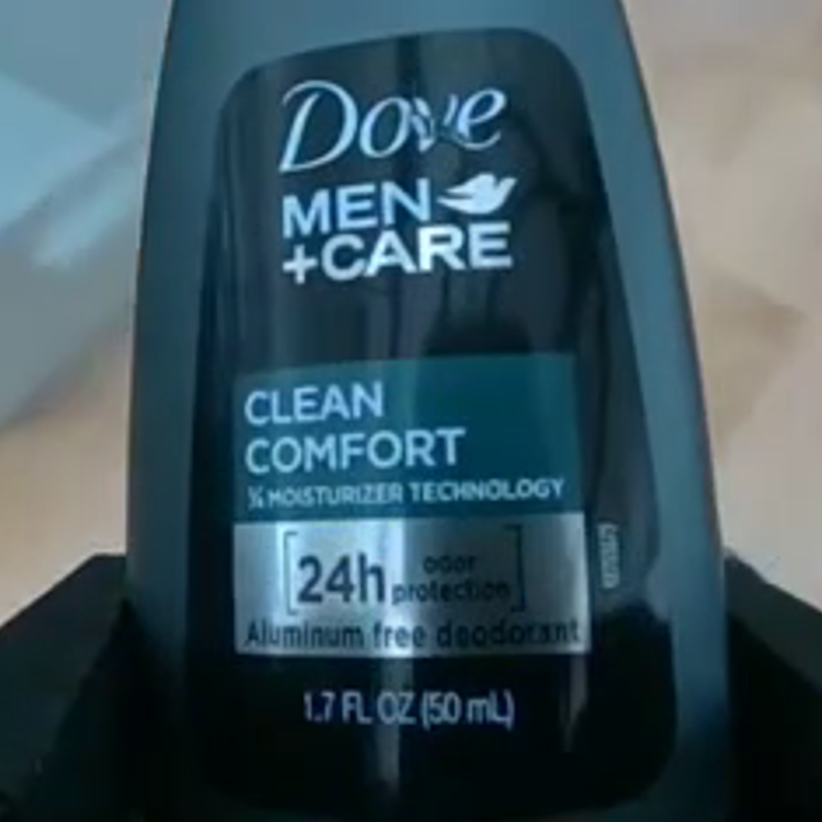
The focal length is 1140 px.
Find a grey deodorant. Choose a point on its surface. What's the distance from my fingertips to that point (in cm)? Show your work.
Where the fingertips would meet: pixel (418, 583), depth ≈ 11.0 cm
Grey deodorant: pixel (428, 341), depth ≈ 7.9 cm
Ahead = object depth − fingertip depth = 7.9 − 11.0 = -3.1 cm
Right of the fingertips ≈ -0.2 cm
Down from the fingertips ≈ -2.2 cm
Straight-line distance = √(ahead² + right² + down²) = √((-3.1)² + (-0.2)² + (-2.2)²) = 3.8 cm
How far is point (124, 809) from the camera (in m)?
0.083
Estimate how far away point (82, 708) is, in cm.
7.3
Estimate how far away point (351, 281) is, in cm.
8.1
